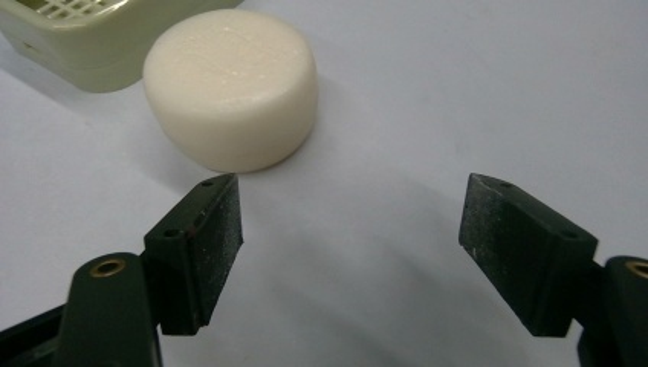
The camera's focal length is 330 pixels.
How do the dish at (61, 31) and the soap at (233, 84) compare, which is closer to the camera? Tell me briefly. The soap sits closer.
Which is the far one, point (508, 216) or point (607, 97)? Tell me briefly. Point (607, 97) is the more distant one.
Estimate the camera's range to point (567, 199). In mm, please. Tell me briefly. 137mm from the camera.
